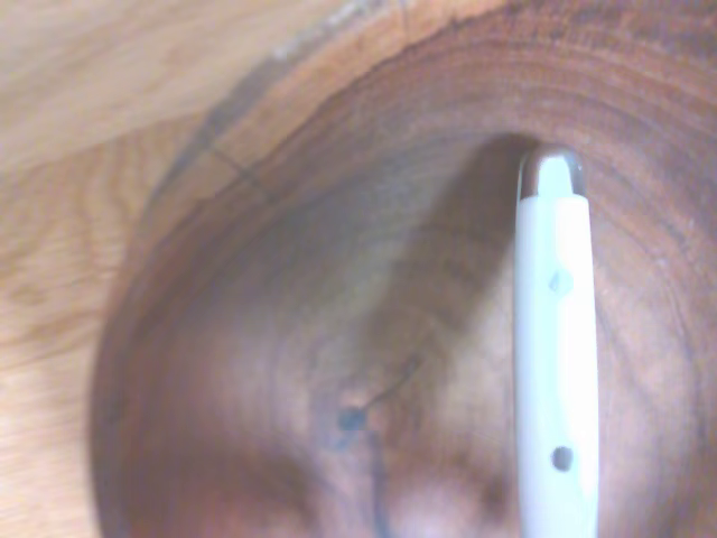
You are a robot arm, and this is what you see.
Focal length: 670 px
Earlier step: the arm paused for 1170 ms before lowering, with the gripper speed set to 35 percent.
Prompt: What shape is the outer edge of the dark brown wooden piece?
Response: Its outer edge is curved and rounded.

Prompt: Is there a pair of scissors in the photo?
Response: No, there are no scissors in the photo.

Prompt: From the viewpoint of this shot, is the bowl at pixel (280, 369) under 20 cm away? True or false?
Response: True.

Prompt: So how far is the bowl at pixel (280, 369) from pixel (689, 303)?
Response: 10.0 cm.

Prompt: Camera-to-pixel (357, 232) range?
Response: 16.4 cm.

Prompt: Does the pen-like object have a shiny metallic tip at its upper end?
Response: Yes, its upper end has a shiny metallic tip.

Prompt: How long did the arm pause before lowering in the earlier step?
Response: The arm paused for 1170 ms.

Prompt: What distance is pixel (634, 408) from the camera at?
Response: 16.4 cm.

